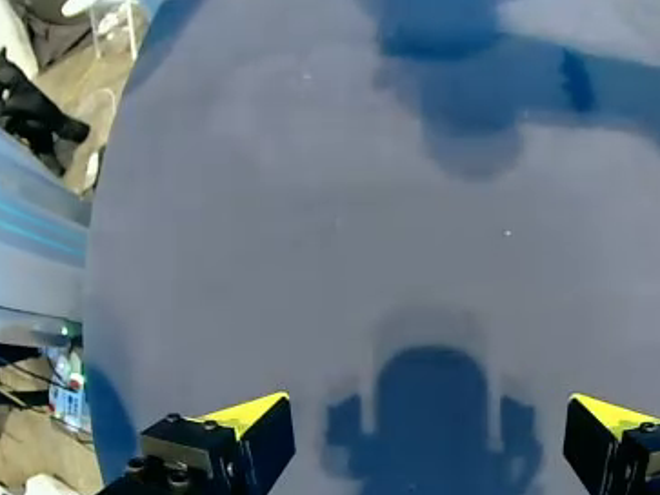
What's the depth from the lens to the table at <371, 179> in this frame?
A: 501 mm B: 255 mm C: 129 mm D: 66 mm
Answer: B
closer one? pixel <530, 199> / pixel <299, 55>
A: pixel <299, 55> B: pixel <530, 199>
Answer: B
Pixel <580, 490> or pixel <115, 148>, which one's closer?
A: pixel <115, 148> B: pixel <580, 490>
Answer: B
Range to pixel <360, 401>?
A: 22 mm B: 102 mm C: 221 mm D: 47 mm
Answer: C
